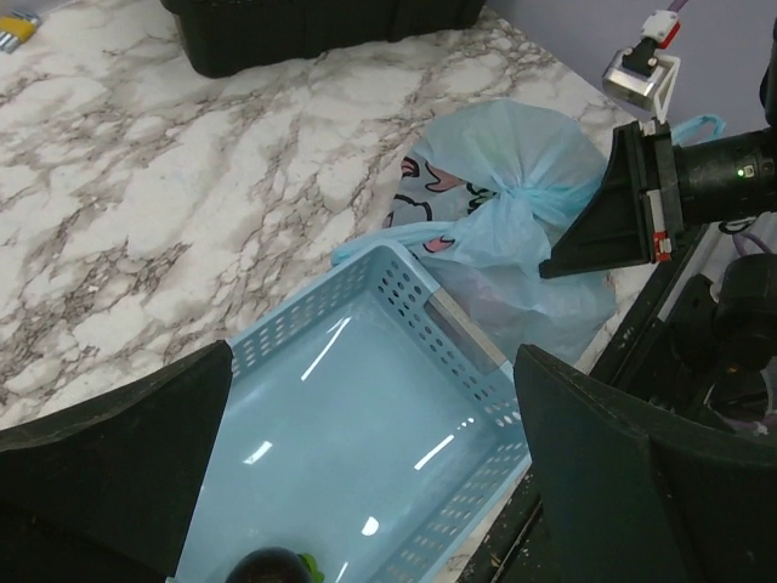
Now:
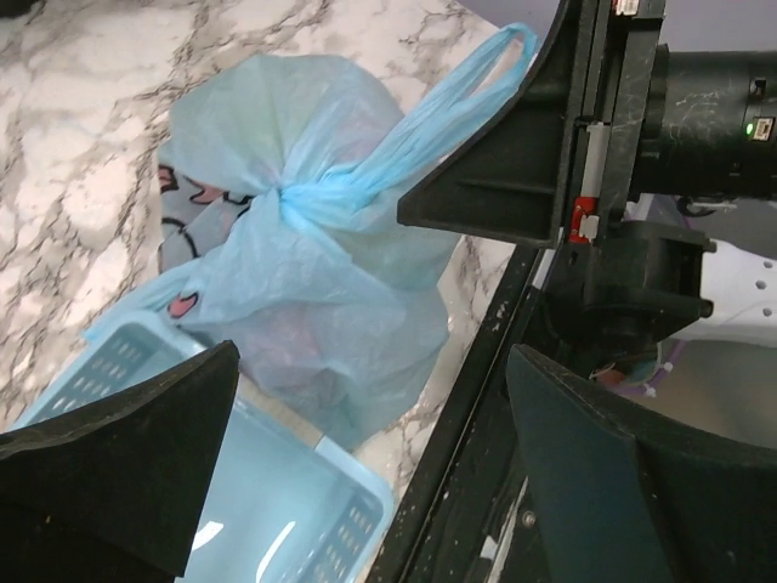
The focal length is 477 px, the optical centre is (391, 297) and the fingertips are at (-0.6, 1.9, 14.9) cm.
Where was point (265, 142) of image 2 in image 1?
[512, 156]
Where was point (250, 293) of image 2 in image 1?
[501, 252]
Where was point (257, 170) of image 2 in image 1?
[501, 174]
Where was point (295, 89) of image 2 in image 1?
[534, 127]
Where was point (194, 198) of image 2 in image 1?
[429, 185]
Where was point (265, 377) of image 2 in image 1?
[476, 310]
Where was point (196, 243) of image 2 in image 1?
[432, 213]
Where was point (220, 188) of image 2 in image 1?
[465, 180]
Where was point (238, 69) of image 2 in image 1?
[492, 106]
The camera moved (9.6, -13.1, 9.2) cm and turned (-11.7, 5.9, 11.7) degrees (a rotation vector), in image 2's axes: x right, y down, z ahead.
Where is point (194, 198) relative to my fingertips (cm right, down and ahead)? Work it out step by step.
Match in image 1: (429, 185)
Lens distortion: small
Corrected for the turn = (429, 185) rotated by (11.7, -5.9, -11.7) degrees = (345, 75)
Disparity in x = 345 - 194 = 151 px
Pixels from centre = 345 - 391 = -46 px
Depth = (focal length × move right - pixels from centre × move ahead) / disparity = (477 × 9.6 - (-46) × 9.2) / 151 = (4579.2 - (-423.2)) / 151 = 5002.4 / 151 = 33.1 cm
Right of the camera = (x - centre x) × depth / focal length = (194 - 391) × 33.1 / 477 = -13.7 cm
Down from the camera = (y - centre y) × depth / focal length = (198 - 297) × 33.1 / 477 = -6.9 cm
From the fingertips = (right, down, depth) - fingertips = (-13.7, -6.9, 33.1) - (-0.6, 1.9, 14.9) = (-13.1, -8.8, 18.2) cm
Would the fingertips close on that exact spot? no
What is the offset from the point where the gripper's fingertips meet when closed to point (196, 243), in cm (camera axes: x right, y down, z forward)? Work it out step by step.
Match in image 1: (432, 213)
Lens distortion: small
Corrected for the turn = (432, 213) rotated by (11.7, -5.9, -11.7) degrees = (355, 106)
Disparity in x = 355 - 196 = 159 px
Pixels from centre = 355 - 391 = -36 px
Depth = (focal length × move right - pixels from centre × move ahead) / disparity = (477 × 9.6 - (-36) × 9.2) / 159 = (4579.2 - (-331.2)) / 159 = 4910.4 / 159 = 30.9 cm
Right of the camera ≈ -12.8 cm
Down from the camera ≈ -3.5 cm
From the fingertips = (right, down, depth) - fingertips = (-12.8, -3.5, 30.9) - (-0.6, 1.9, 14.9) = (-12.2, -5.4, 16.0) cm
Would the fingertips close on that exact spot? no
